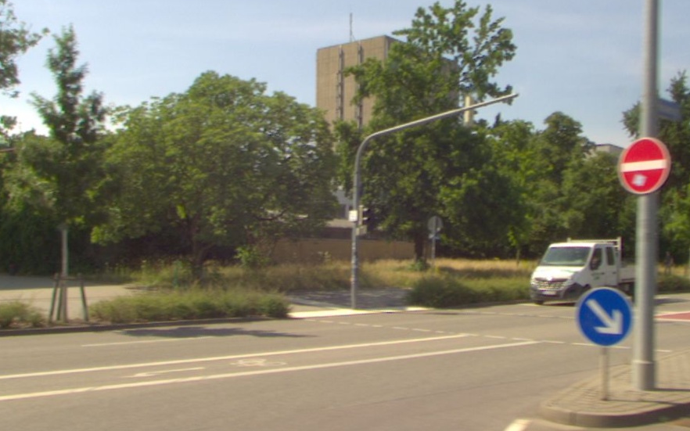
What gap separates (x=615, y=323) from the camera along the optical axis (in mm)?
7874

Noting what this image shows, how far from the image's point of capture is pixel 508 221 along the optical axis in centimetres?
3831

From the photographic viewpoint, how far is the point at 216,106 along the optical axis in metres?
28.6

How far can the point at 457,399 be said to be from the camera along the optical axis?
8690mm

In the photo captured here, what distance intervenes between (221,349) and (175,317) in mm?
6142

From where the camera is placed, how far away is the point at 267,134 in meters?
28.4

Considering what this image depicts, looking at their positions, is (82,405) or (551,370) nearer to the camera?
(82,405)

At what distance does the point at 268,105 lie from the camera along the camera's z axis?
91.3 feet

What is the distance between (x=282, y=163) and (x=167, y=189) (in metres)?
4.03

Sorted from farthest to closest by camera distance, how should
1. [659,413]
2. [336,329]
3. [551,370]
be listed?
1. [336,329]
2. [551,370]
3. [659,413]

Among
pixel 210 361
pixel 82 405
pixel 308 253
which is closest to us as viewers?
pixel 82 405

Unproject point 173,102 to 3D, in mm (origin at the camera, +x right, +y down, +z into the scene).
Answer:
(-6446, -4019, 28806)

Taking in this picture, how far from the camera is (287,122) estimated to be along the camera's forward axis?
28.0m

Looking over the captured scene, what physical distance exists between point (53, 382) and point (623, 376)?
7.33 m

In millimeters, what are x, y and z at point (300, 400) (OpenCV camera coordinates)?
(-505, 2021, 8603)

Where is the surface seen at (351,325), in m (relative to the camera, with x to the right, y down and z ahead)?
(0.15, 2.72, 19.69)

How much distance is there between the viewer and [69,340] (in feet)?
50.2

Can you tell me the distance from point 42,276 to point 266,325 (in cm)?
1890

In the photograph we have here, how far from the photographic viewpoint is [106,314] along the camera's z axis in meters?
18.5

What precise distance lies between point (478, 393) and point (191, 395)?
11.2ft

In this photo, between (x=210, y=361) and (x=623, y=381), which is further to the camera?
(x=210, y=361)

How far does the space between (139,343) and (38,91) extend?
6.72 metres
